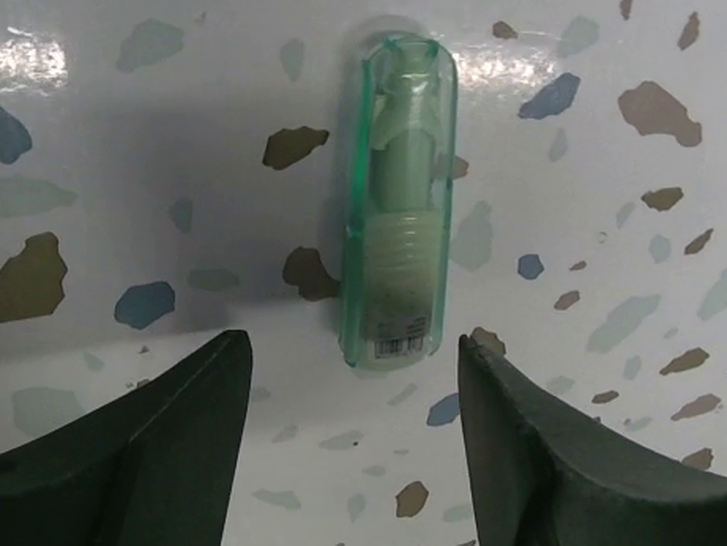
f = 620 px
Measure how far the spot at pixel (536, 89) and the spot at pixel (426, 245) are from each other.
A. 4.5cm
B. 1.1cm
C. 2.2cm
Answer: A
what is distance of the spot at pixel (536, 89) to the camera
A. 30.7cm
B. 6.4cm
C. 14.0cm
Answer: C
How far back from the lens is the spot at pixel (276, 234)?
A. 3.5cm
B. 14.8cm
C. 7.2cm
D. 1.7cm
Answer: B
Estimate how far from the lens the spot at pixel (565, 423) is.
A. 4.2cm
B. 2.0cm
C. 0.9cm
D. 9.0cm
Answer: D
